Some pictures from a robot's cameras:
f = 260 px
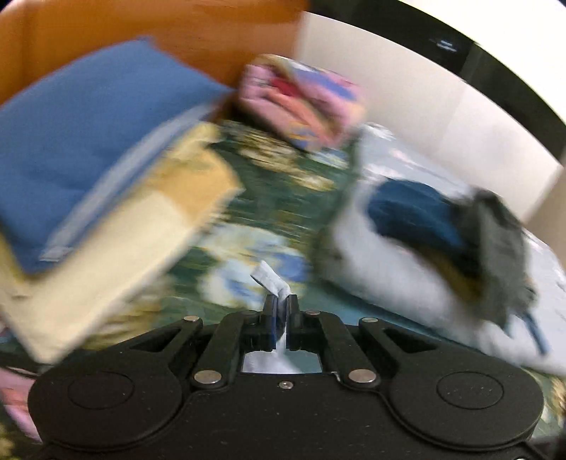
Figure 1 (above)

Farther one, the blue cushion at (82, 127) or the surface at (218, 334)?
It would be the blue cushion at (82, 127).
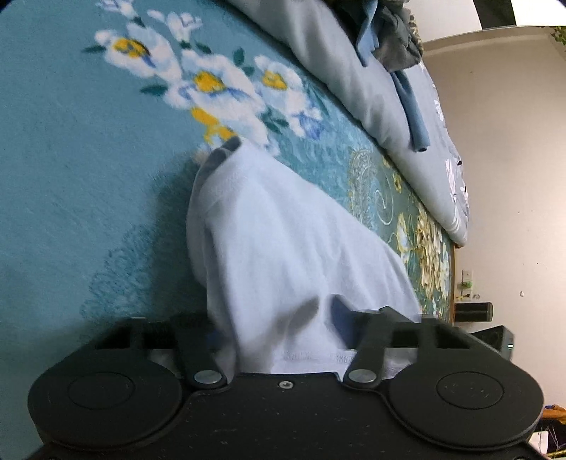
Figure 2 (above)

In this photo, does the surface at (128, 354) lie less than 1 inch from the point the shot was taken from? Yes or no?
No.
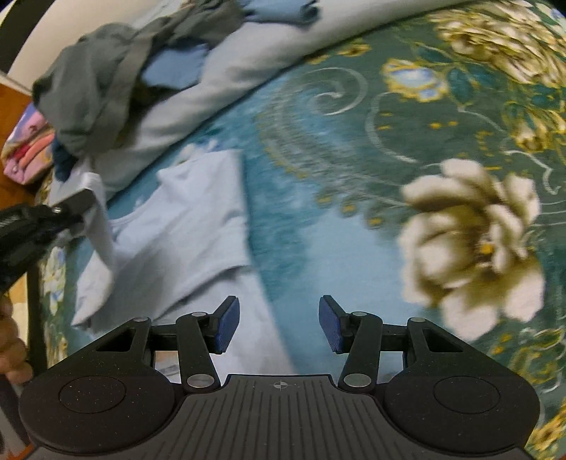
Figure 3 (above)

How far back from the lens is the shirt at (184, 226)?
Close to 12.6 inches.
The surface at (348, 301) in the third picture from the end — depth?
17.7 inches, roughly.
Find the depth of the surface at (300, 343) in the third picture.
Roughly 8.9 inches.
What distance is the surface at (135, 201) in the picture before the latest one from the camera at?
Around 4.8 inches.
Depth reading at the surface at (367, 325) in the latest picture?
About 3.4 inches from the camera.
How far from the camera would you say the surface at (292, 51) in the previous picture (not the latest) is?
Roughly 8.8 inches.
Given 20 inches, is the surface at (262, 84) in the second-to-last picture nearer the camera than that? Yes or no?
Yes.
